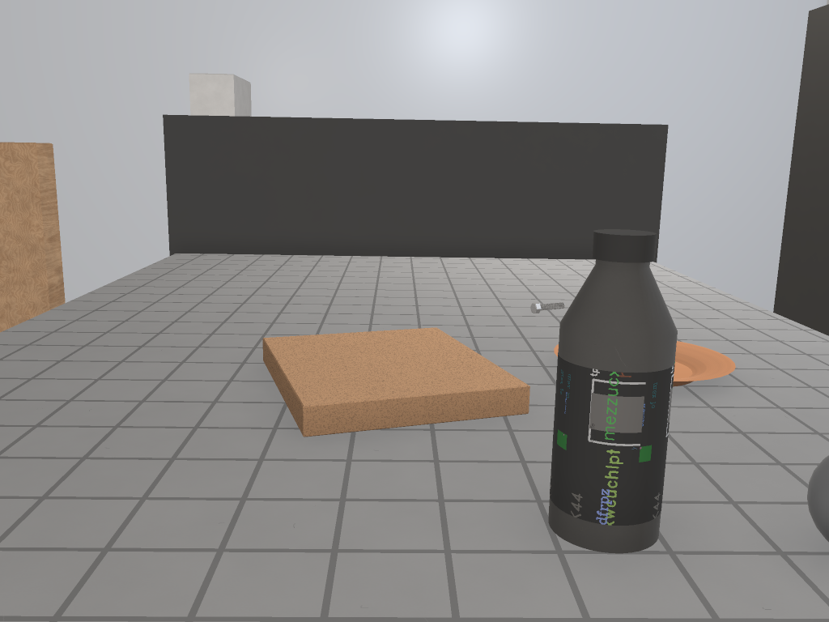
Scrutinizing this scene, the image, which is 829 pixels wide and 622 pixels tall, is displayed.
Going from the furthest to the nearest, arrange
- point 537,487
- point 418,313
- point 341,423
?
point 418,313, point 341,423, point 537,487

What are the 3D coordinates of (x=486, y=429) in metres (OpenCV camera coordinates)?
(0.051, 0.085, 0.539)

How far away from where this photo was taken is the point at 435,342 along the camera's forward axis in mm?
693

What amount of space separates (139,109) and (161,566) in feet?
11.931

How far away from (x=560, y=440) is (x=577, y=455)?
1.3 centimetres

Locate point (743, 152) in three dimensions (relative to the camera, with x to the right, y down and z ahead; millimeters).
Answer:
(1990, -957, 4548)

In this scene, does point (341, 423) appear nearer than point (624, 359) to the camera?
No

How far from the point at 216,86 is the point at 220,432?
9.894 feet

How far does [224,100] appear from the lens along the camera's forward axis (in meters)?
3.268

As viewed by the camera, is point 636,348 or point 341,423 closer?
point 636,348

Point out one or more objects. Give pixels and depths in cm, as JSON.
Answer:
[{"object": "bolt", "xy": [546, 307], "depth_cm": 94.4}]

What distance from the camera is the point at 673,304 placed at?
3.332ft

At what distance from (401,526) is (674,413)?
0.917ft

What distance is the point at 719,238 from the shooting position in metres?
4.625

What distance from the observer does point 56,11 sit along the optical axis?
3435mm

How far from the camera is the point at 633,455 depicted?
0.363m

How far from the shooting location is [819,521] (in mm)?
368

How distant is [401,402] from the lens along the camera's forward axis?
53.6 centimetres
